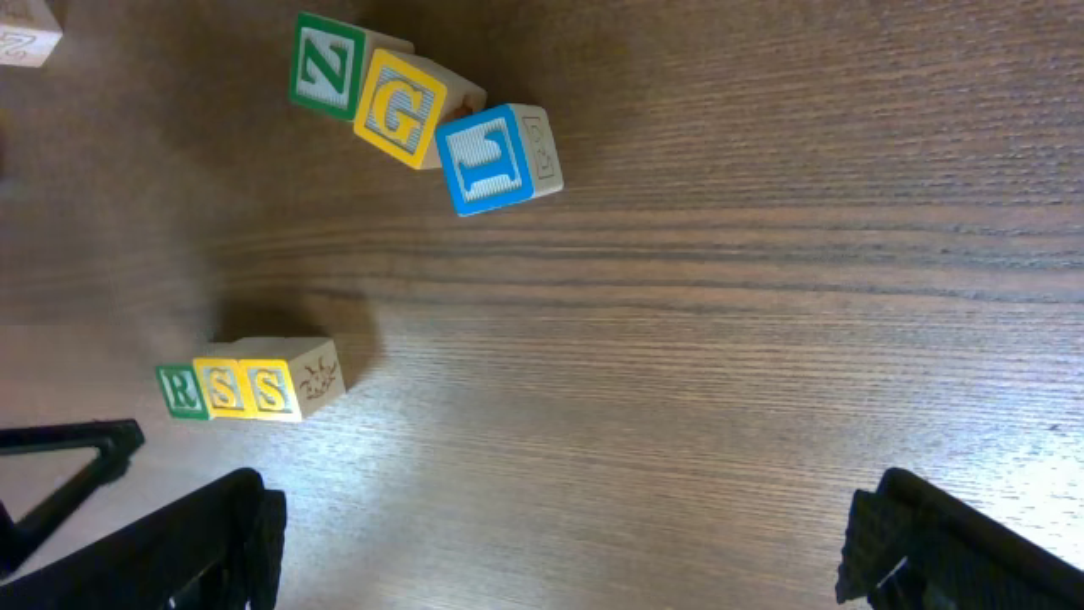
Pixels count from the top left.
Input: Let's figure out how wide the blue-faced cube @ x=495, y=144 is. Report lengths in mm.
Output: 39 millimetres
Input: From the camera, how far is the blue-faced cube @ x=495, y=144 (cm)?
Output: 17.6 centimetres
